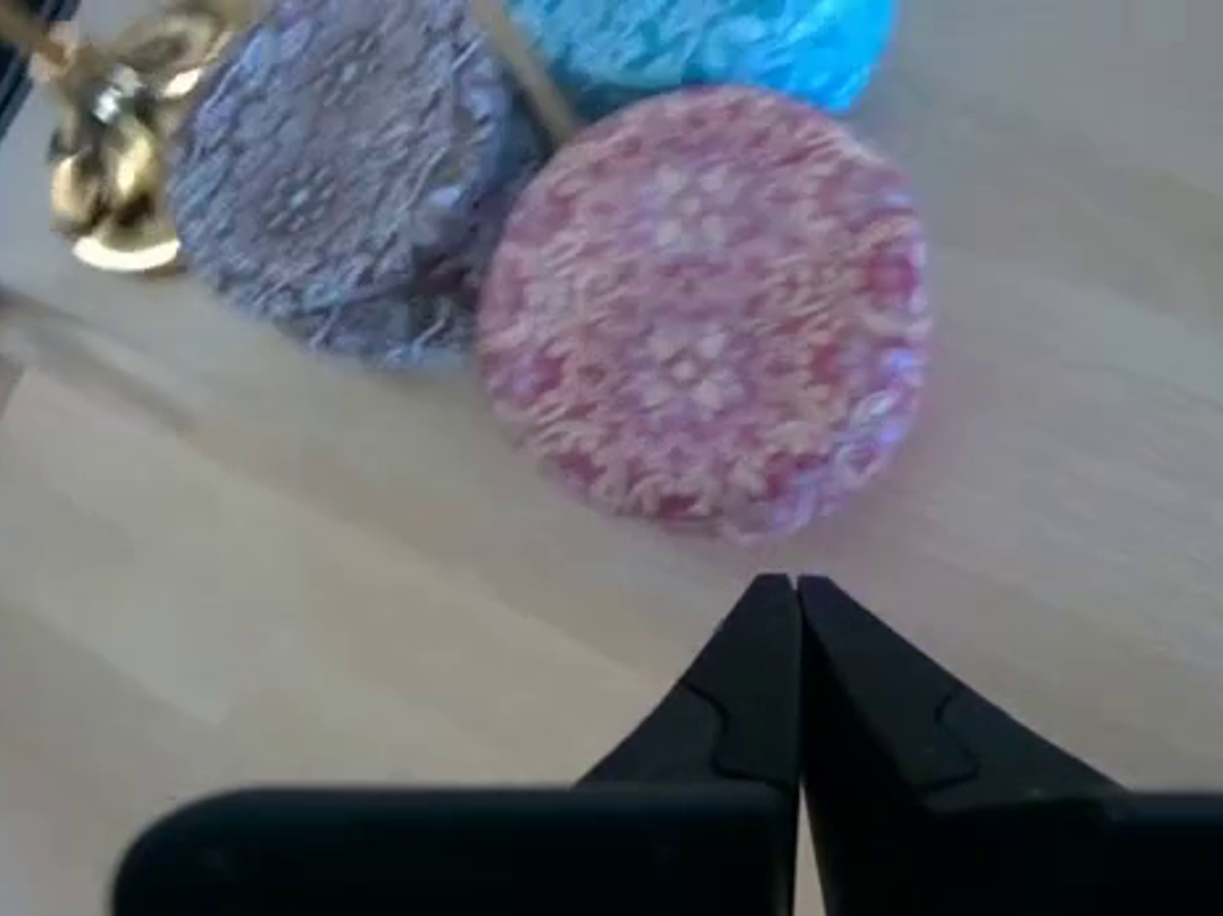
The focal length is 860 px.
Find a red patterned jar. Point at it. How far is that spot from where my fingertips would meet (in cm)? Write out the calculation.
Where the fingertips would meet: pixel (802, 614), depth ≈ 10.9 cm
Red patterned jar: pixel (703, 317), depth ≈ 11.0 cm
Ahead = object depth - fingertip depth = 11.0 - 10.9 = 0.1 cm
Right of the fingertips ≈ -1.3 cm
Down from the fingertips ≈ -3.8 cm
Total distance = √(ahead² + right² + down²) = √(0.1² + (-1.3)² + (-3.8)²) = 4.0 cm
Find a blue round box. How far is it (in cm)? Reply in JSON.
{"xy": [627, 48], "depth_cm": 12.2}
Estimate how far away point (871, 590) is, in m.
0.135
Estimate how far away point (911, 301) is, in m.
0.104
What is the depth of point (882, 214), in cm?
10.5
